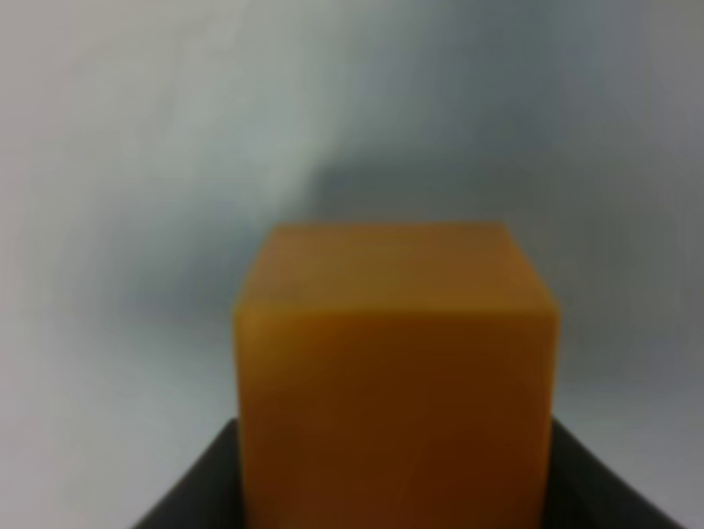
How far does the surface at (28, 297) sit from the surface at (474, 60)?
Options: 20.7cm | 6.5cm | 36.9cm | 11.6cm
Answer: 11.6cm
Is the gap between the camera and the surface at (285, 115) smaller than 10cm?
Options: No | Yes
Answer: No
What's the spatial distance between the surface at (669, 372) and the surface at (399, 35)?
Options: 41.6cm | 20.5cm | 10.1cm
Answer: 10.1cm
What is the Euclidean distance between the surface at (96, 70) and the surface at (21, 354)?
Options: 3.3cm | 14.5cm | 1.6cm | 6.9cm
Answer: 6.9cm
From where this photo was taken, how far away is the surface at (669, 372)?
Options: 27.9cm | 16.9cm | 46.0cm | 10.3cm
Answer: 16.9cm
